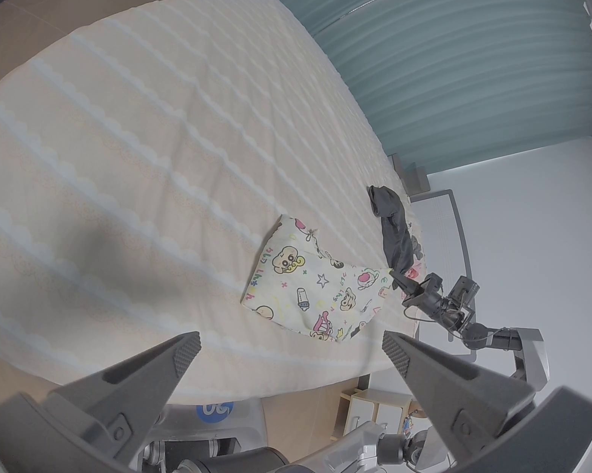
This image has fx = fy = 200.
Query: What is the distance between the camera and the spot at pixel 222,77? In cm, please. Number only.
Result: 29.2
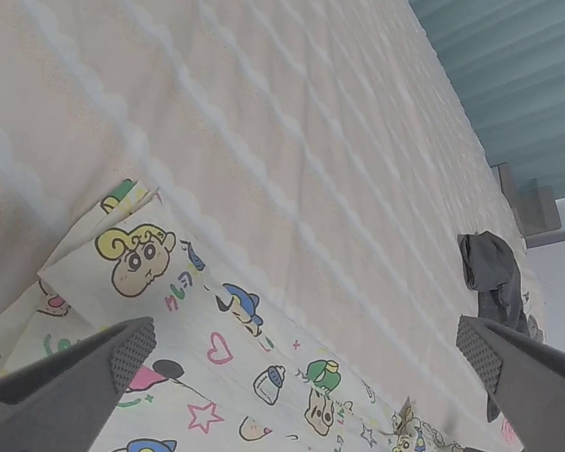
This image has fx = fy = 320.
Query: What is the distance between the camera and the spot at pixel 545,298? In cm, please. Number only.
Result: 134.2
